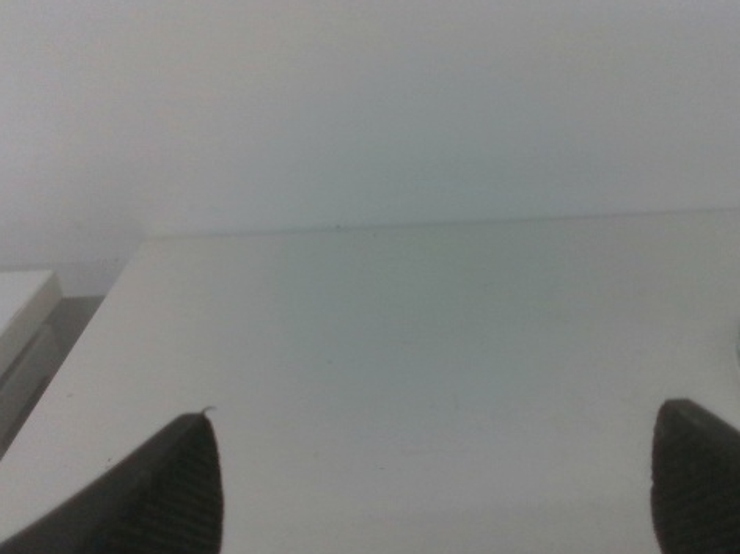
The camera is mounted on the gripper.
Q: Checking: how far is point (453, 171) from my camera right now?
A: Depth: 0.624 meters.
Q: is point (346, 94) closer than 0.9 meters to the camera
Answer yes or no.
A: yes
